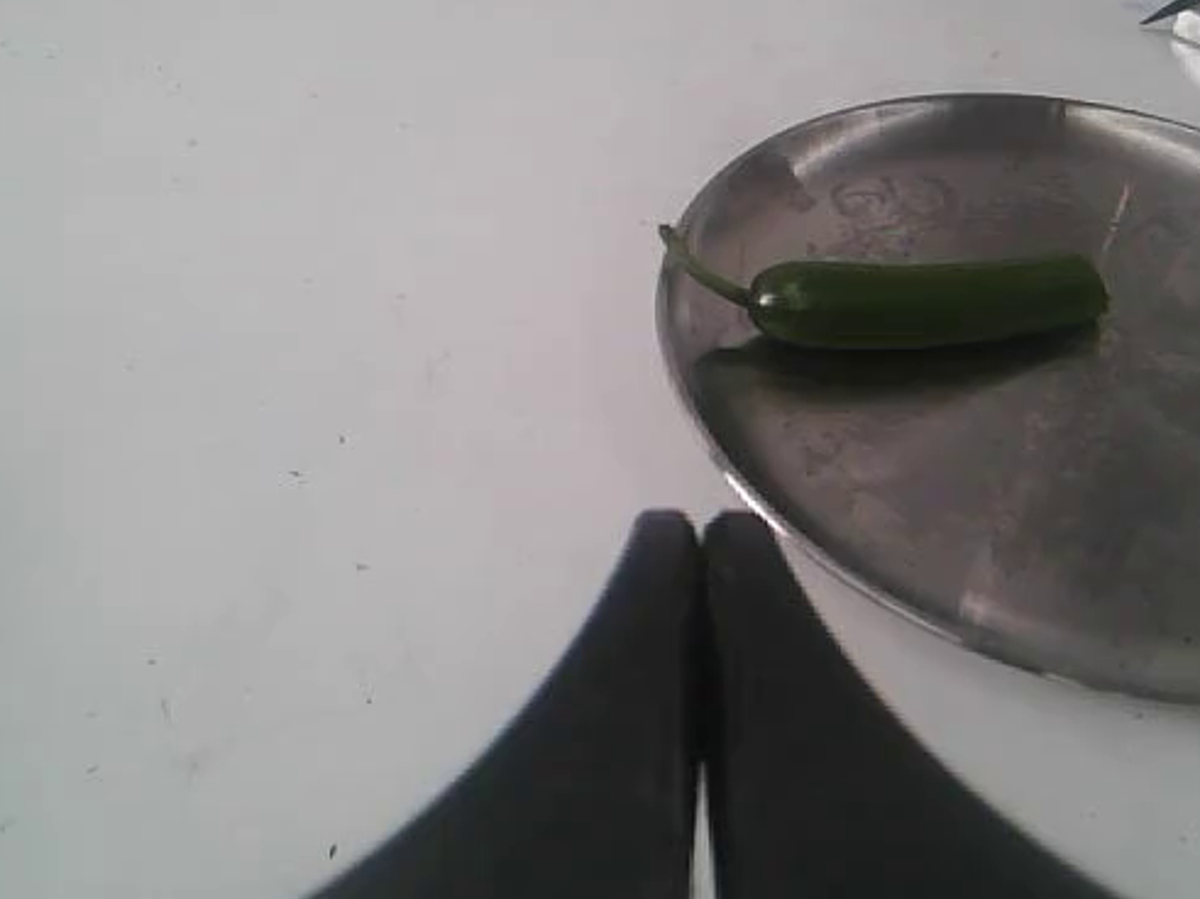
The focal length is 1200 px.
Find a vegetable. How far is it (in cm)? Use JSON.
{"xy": [932, 299], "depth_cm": 35.8}
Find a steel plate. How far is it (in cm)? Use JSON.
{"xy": [1179, 555], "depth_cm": 31.1}
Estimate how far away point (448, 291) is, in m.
0.38
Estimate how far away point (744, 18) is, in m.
0.55
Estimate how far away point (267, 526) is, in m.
0.31
